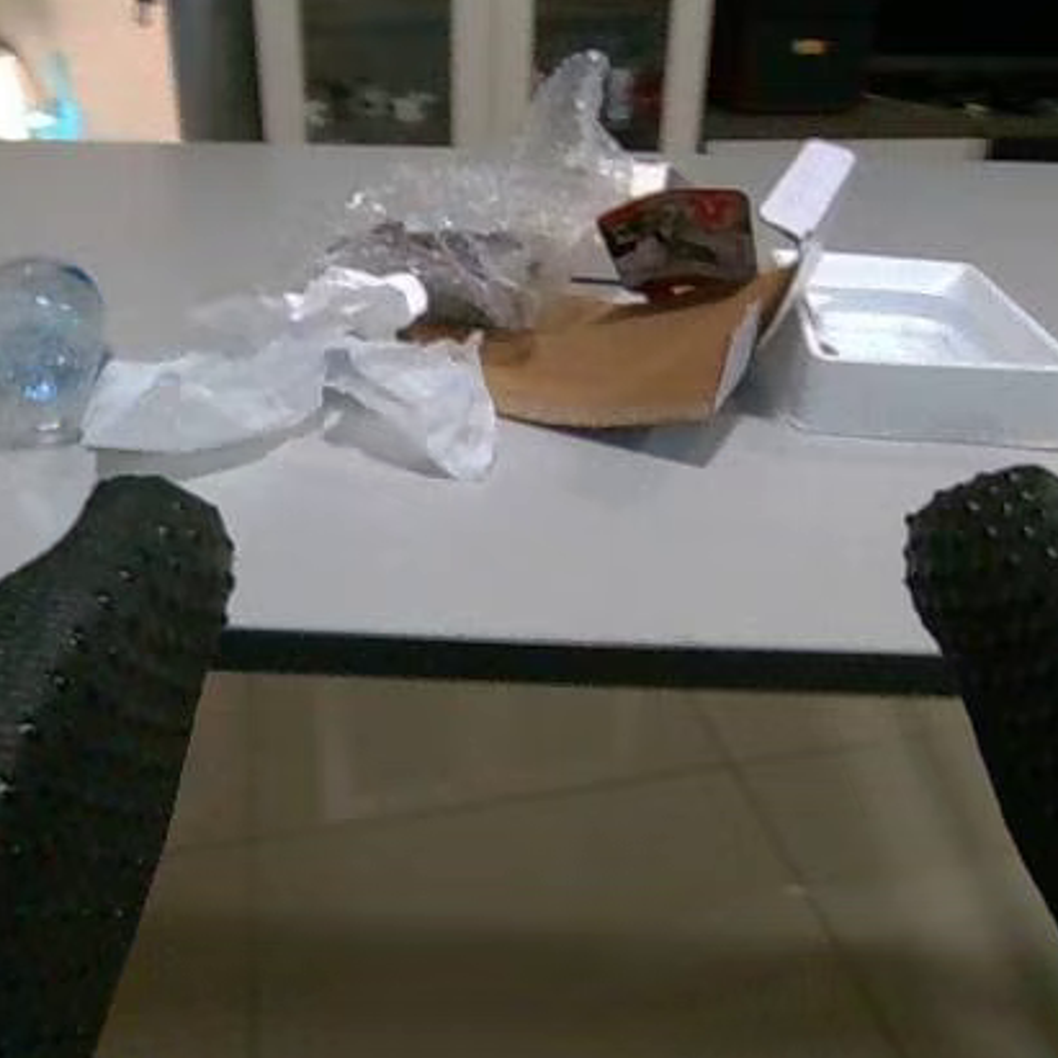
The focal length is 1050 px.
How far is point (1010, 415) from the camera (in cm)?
36.0
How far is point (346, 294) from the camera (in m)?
0.388
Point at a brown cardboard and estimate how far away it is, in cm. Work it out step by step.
Location: (603, 364)
Endpoints: (488, 377), (754, 343)
Apparent span = sqrt((754 - 488)^2 + (377 - 343)^2) = 268 px
Physical span: about 9.8 cm
Distance = focal length * physical span / apparent span = 1050 * 9.8 / 268 = 38.4 cm
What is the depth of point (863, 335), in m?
0.449
